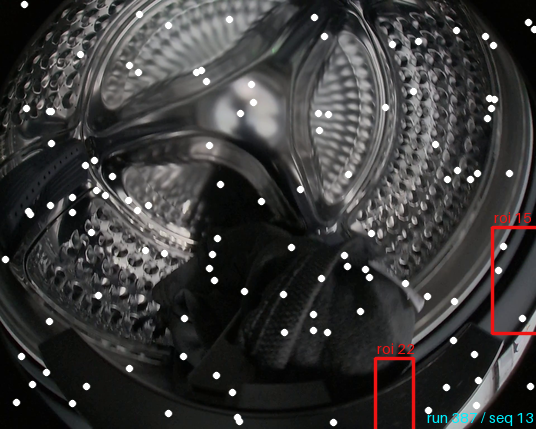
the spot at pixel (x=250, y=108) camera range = 13cm.
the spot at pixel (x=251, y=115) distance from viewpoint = 14cm.
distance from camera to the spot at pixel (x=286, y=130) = 15cm.
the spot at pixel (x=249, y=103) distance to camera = 13cm.
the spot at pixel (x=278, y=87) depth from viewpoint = 12cm.
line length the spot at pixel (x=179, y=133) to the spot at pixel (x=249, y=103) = 9cm.
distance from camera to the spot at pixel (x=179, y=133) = 14cm.
